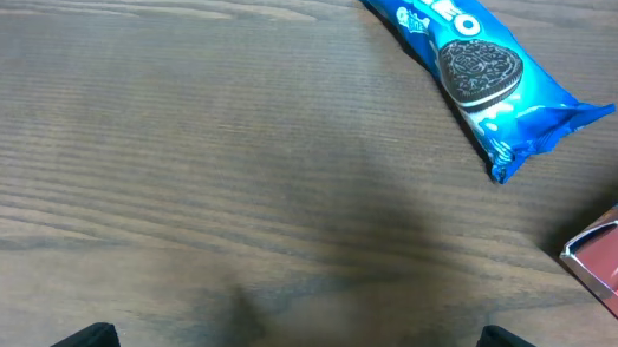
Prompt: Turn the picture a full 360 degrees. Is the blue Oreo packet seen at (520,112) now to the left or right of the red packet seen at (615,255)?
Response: left

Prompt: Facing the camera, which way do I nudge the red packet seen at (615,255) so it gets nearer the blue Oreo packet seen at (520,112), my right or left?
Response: right

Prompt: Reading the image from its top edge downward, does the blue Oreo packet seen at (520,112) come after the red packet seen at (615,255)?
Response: no

